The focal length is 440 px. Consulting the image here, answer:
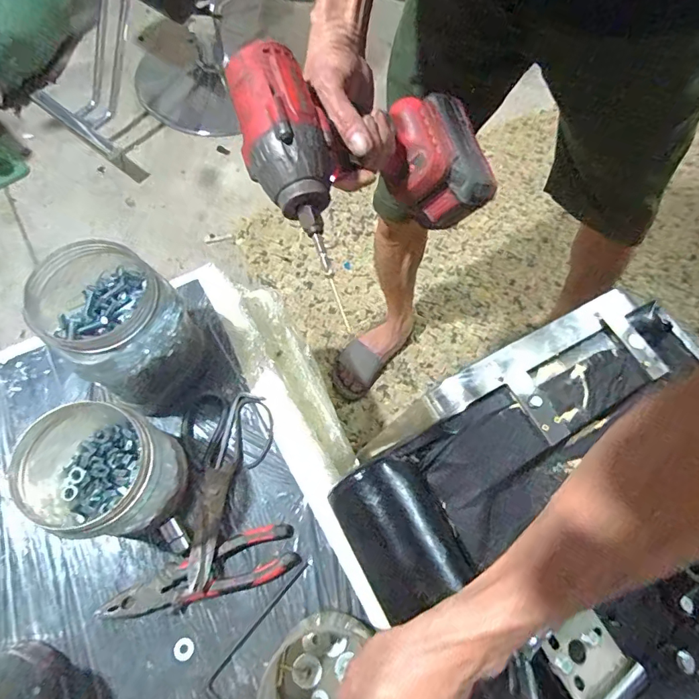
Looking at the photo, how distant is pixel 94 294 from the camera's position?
48.5 cm

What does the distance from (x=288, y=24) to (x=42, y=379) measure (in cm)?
176.5

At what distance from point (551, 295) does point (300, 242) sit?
69.9cm

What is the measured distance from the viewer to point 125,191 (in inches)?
49.23

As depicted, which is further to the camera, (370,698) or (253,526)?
(253,526)

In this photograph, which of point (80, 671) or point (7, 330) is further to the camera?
point (7, 330)

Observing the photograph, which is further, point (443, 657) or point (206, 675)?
point (206, 675)

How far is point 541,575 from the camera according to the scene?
25.6 centimetres

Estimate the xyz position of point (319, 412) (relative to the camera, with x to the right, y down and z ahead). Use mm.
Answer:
(-45, 94, 662)

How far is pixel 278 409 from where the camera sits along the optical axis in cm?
56.2

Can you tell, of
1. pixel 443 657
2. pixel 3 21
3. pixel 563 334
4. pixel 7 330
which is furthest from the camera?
pixel 3 21

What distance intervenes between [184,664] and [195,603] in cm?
5.5

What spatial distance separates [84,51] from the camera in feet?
4.87

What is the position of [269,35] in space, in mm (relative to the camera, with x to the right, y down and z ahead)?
(-306, -1200, 1689)

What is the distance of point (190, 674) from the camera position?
1.467 ft

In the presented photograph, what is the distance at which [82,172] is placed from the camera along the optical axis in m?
1.28

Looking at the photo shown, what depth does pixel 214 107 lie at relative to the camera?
4.662ft

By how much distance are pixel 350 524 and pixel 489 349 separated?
2.551 ft

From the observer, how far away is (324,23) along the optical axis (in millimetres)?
368

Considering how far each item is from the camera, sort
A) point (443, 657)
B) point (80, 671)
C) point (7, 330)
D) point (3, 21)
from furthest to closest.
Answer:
point (3, 21)
point (7, 330)
point (80, 671)
point (443, 657)

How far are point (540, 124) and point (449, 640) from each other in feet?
5.25

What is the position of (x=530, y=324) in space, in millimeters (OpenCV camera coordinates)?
(477, -66, 1164)

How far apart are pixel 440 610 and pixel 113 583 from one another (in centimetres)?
37.3
